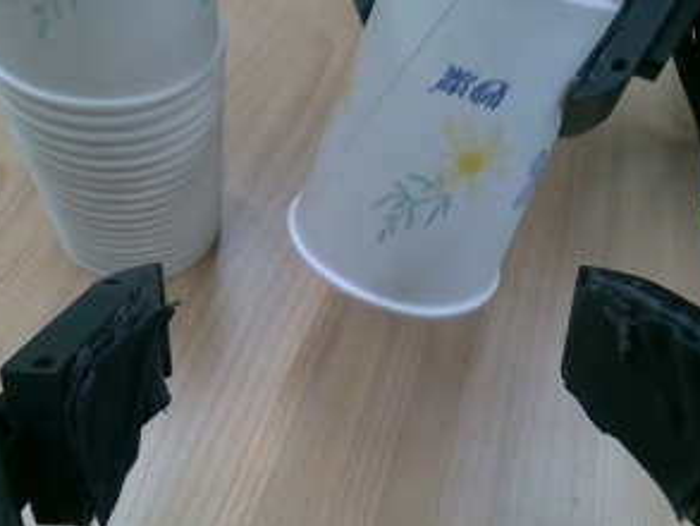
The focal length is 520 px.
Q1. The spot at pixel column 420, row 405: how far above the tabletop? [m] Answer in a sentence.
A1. The spot at pixel column 420, row 405 is 0.000 m above the tabletop.

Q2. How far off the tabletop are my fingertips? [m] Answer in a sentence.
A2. The fingertips are 0.104 m off the tabletop.

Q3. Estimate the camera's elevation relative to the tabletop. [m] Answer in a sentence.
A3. The lens's height over the tabletop is 0.198 m.

